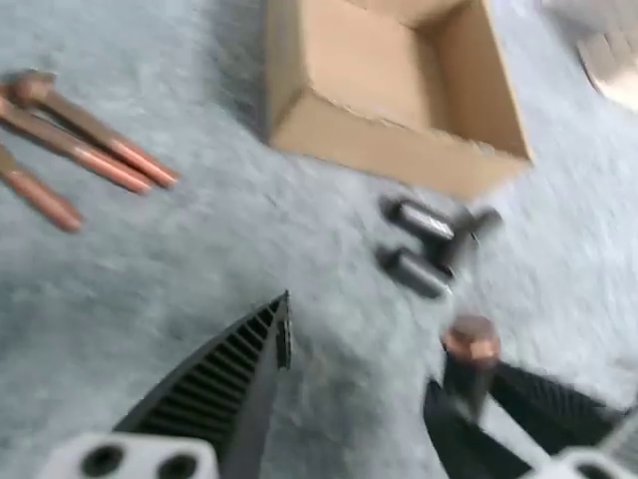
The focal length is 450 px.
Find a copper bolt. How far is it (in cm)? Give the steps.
Location: (471, 341)
Opposite edges: (470, 315), (470, 419)
Size in pixels = 419 - 315 = 104 px
True size ≈ 3.7 cm
Distance from the camera = focal length · true size / size in pixels = 450 · 3.7 / 104 = 16.0 cm
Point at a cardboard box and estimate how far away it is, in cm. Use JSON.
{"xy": [391, 89], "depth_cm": 32.3}
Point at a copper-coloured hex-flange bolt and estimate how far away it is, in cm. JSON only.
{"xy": [32, 89], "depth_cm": 19.1}
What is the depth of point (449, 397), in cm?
16.5
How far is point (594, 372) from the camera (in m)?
0.300
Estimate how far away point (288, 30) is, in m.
0.253
